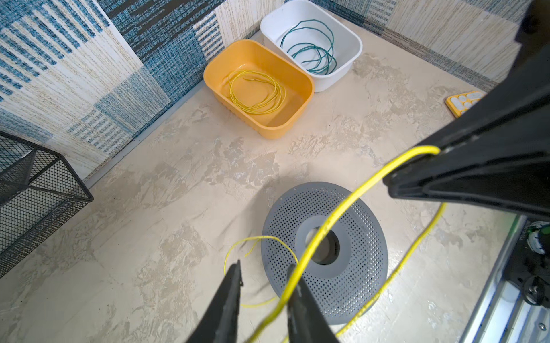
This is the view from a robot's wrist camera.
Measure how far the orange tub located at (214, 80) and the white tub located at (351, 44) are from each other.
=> roughly 348 mm
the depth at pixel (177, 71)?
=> roughly 490 mm
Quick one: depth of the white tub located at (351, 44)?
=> roughly 472 mm
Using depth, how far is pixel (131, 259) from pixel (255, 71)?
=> roughly 503 mm
